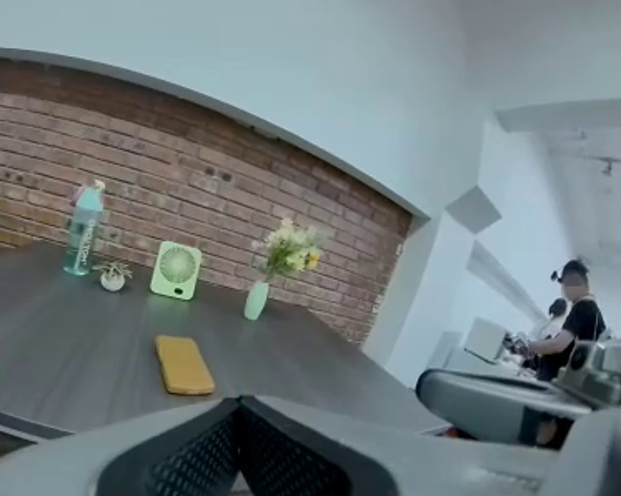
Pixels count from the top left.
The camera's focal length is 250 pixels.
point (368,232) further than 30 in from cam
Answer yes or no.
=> Yes
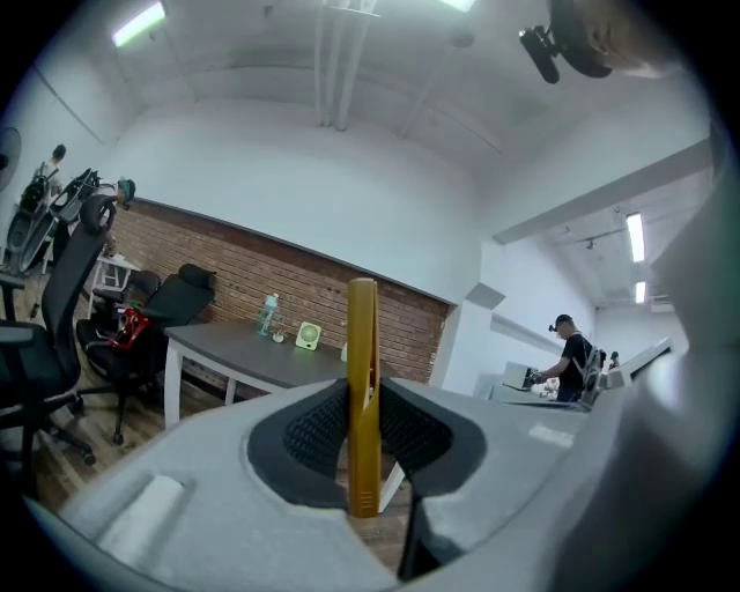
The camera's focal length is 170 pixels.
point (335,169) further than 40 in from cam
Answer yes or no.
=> Yes
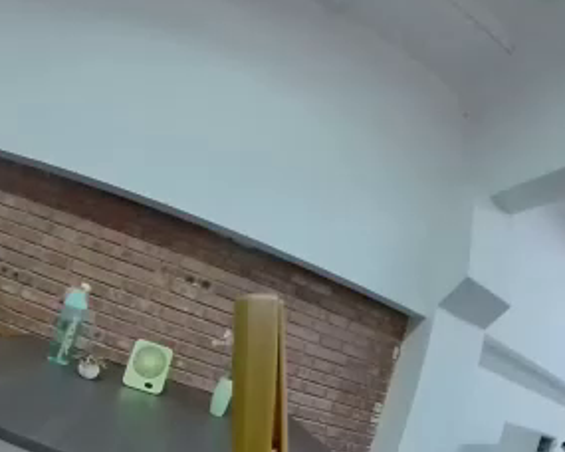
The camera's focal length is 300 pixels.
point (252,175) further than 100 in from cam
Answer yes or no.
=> No
